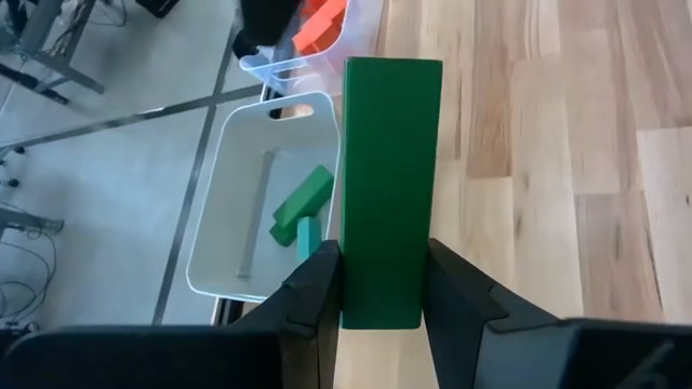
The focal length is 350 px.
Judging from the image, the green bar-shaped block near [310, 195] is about 3.0in long.
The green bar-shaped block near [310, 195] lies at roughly 14.1in from the camera.
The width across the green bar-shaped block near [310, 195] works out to 1.3in.
